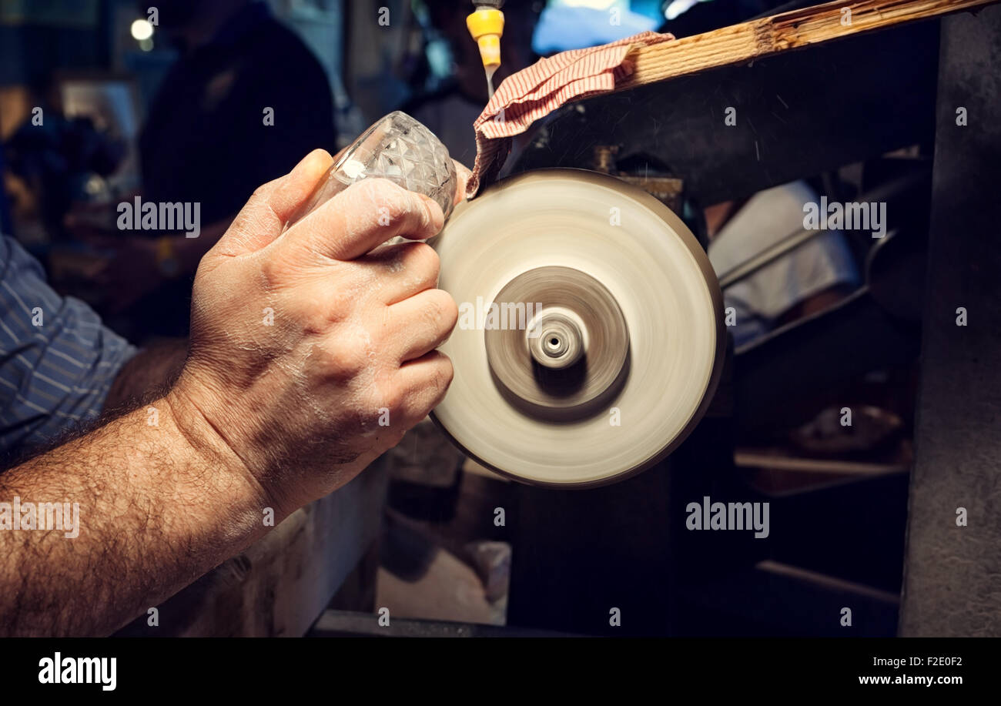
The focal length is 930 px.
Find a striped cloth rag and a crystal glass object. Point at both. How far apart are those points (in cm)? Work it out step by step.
Striped cloth rag: at (547, 96), depth ≈ 45.2 cm
Crystal glass object: at (391, 162), depth ≈ 45.0 cm
Difference across the image ≈ 8.2 cm
Depth difference = 45.2 − 45.0 = 0.2 cm
Straight-line distance = √(difference across the image² + depth difference²) = √(8.2² + 0.2²) = 8.2 cm
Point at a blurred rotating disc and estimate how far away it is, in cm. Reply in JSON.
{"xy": [577, 329], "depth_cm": 46.2}
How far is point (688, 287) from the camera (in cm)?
46.4
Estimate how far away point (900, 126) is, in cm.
54.2
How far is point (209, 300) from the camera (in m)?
0.450
